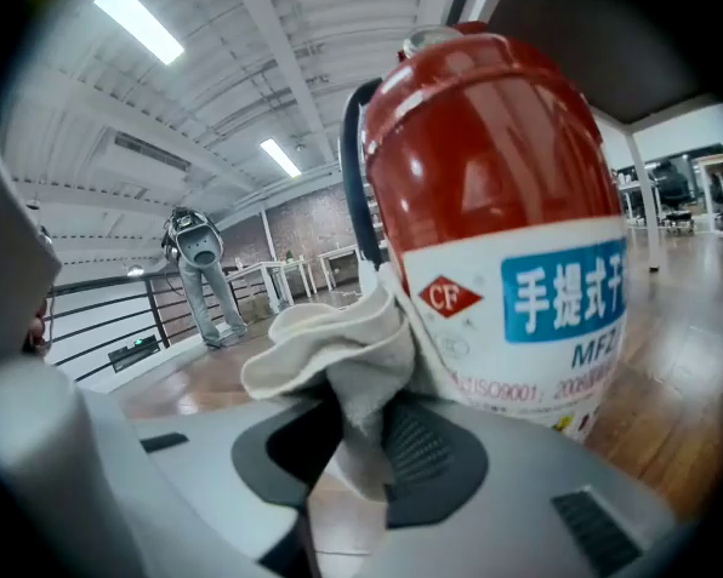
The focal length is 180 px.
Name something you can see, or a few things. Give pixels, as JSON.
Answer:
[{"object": "cloth", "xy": [342, 350]}]

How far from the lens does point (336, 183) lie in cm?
389.7

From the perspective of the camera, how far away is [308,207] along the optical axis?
403.3 cm

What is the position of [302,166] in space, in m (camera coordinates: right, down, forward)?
(-1.343, -2.801, 3.647)

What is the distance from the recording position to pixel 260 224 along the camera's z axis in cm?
411.1

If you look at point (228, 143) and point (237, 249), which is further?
point (237, 249)

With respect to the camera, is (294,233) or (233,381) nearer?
(233,381)

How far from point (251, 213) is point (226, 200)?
2.414 feet

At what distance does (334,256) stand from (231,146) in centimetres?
288.8

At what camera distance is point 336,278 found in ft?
13.892

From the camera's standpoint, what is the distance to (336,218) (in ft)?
13.295

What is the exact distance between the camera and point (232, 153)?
245.9cm

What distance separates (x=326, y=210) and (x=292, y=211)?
83.7 centimetres

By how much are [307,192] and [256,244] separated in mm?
1799

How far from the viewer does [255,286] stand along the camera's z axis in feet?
11.563

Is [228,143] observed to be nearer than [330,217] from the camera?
Yes

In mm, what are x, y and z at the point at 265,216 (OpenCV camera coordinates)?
(-2367, -1796, 4052)

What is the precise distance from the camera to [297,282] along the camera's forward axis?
13.620ft
